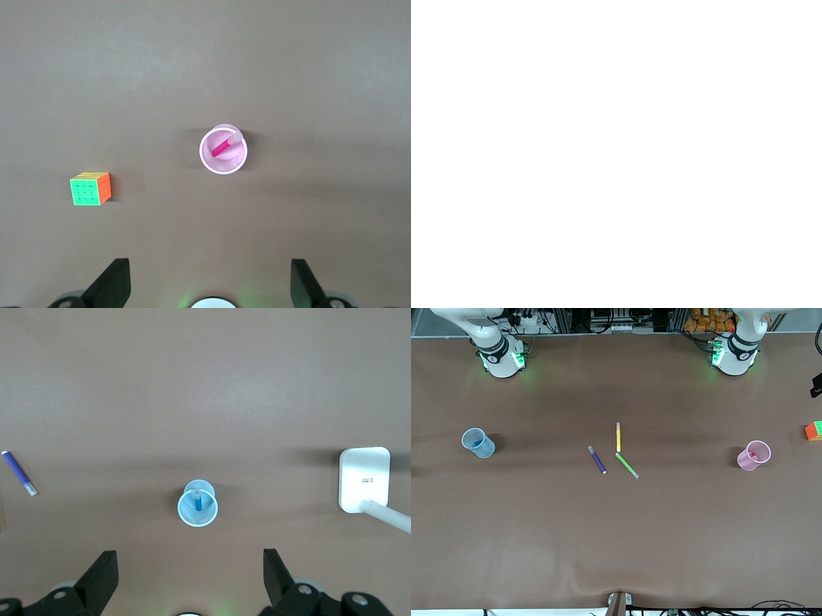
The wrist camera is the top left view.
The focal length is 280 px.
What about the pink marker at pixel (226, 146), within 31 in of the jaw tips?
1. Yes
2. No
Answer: 1
